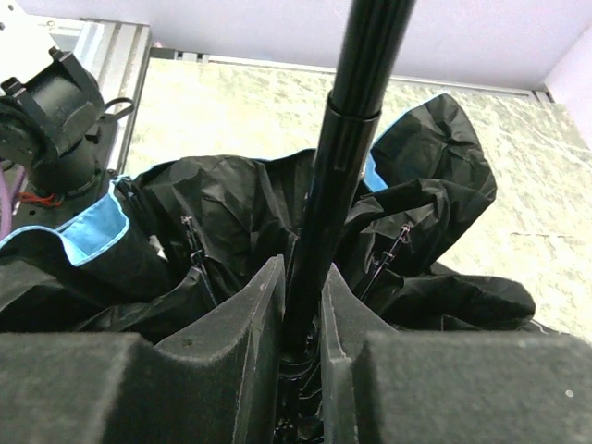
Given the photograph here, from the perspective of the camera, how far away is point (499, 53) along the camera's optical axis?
2.243 ft

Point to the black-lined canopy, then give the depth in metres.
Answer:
(224, 213), 0.271 metres

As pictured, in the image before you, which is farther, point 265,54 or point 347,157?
point 265,54

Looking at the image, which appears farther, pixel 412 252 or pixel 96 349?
pixel 412 252

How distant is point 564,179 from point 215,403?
0.687 metres

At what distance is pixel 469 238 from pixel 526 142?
0.241 metres

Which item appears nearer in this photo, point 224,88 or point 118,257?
point 118,257

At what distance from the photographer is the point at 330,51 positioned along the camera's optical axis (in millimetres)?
660

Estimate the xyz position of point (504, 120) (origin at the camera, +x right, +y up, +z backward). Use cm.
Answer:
(34.5, 16.7, -64.1)

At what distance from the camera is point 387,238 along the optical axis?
206 millimetres

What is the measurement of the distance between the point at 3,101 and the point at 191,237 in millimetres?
206

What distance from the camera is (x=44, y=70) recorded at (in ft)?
1.094

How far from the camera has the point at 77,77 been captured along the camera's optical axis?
13.87 inches

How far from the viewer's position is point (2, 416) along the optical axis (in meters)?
0.031

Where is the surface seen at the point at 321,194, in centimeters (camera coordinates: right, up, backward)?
(0.5, 0.6, -8.3)

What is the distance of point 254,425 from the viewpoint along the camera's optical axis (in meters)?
0.074

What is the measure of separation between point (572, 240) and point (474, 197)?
0.435 metres

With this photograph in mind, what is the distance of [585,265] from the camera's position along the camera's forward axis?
50.4 centimetres
